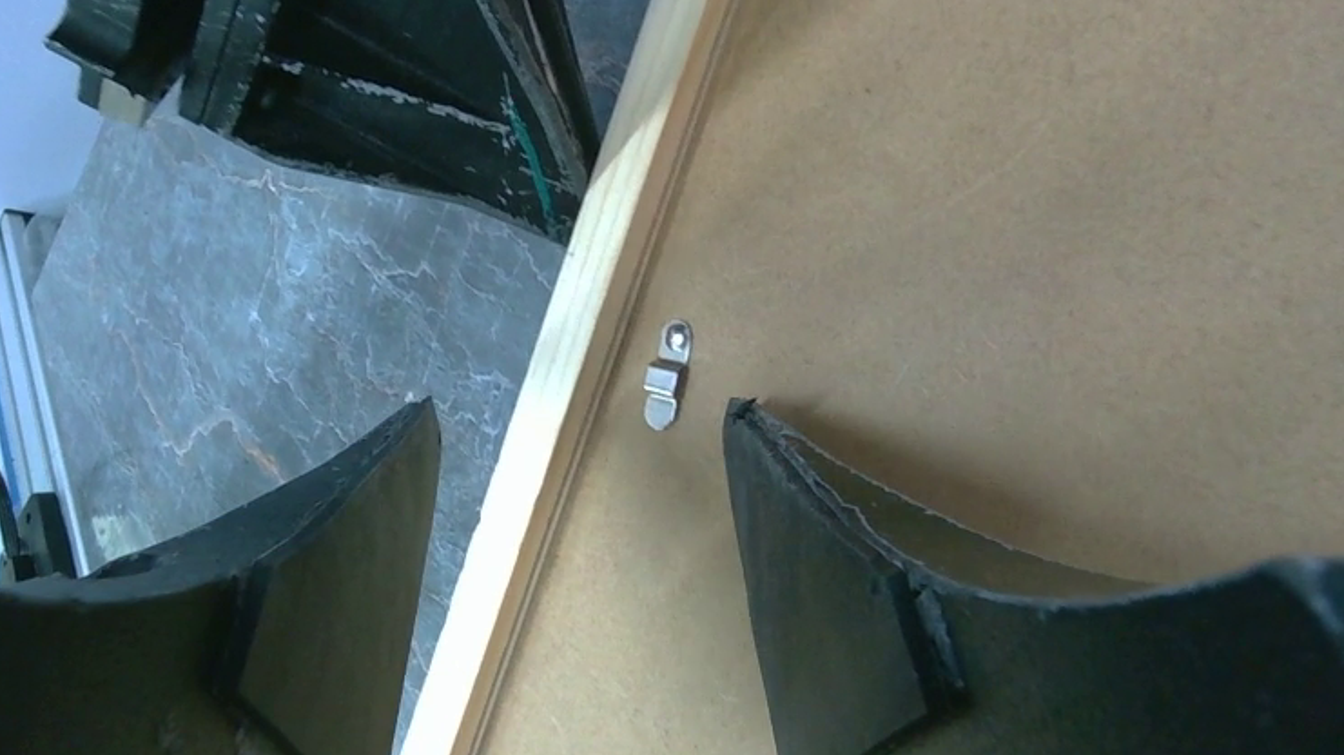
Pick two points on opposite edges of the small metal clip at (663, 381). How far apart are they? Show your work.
Actual span ~ 2.4 cm
Endpoints: (654, 429), (677, 320)
Apparent span = sqrt((677 - 654)**2 + (429 - 320)**2) = 111 px
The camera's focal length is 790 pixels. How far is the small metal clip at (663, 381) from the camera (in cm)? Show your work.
Depth = focal length * actual span / apparent span = 790 * 2.4 / 111 = 17.1 cm
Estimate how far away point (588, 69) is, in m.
0.20
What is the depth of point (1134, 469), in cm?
11.5
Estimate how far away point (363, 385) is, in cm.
25.1
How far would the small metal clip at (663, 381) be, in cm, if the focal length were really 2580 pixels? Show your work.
Depth = focal length * actual span / apparent span = 2580 * 2.4 / 111 = 55.8 cm
